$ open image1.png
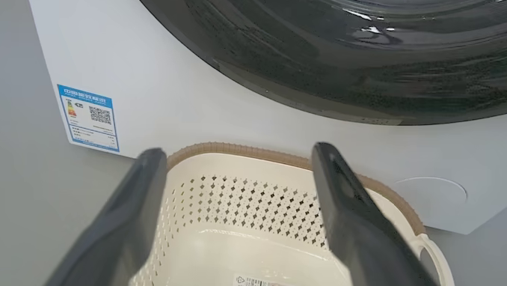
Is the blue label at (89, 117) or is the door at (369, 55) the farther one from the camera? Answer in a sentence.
The more distant is the blue label.
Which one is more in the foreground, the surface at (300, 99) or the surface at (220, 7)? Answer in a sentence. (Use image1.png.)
The surface at (220, 7) is the nearer one.
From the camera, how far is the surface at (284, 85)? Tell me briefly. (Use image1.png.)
0.309 meters from the camera.
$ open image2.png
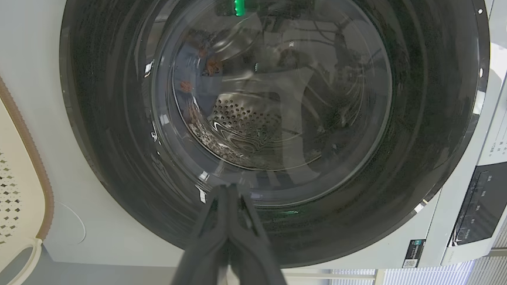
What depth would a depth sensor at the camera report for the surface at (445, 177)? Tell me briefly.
About 0.330 meters.
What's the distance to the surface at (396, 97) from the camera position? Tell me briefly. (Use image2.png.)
0.329 meters.
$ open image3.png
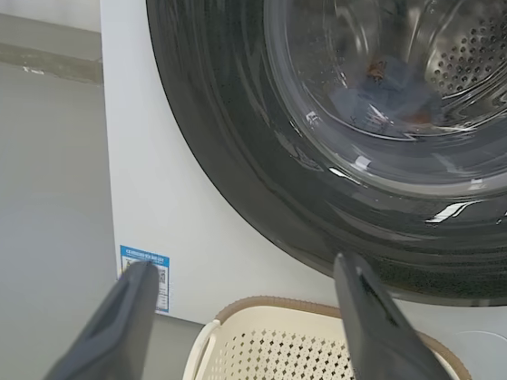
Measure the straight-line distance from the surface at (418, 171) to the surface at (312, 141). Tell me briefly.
About 0.107 meters apart.
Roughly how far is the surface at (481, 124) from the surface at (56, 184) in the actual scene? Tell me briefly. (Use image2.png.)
roughly 0.585 meters
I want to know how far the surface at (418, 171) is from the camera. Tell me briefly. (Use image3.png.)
0.429 meters or so.
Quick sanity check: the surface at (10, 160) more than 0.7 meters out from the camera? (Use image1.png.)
nope
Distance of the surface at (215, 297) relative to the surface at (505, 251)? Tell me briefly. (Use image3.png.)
~0.342 meters
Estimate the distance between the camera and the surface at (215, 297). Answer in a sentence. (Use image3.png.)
The surface at (215, 297) sits about 0.578 meters away.
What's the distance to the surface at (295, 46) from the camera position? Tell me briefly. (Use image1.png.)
0.284 meters or so.
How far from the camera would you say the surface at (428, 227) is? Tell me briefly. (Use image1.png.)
0.545 meters or so.
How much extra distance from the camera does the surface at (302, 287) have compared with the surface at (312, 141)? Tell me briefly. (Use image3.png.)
0.112 meters behind.
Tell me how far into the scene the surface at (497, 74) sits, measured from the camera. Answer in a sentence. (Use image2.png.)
I'd estimate 0.314 meters.
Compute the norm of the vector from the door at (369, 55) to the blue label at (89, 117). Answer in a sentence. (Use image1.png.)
My estimate is 0.342 meters.
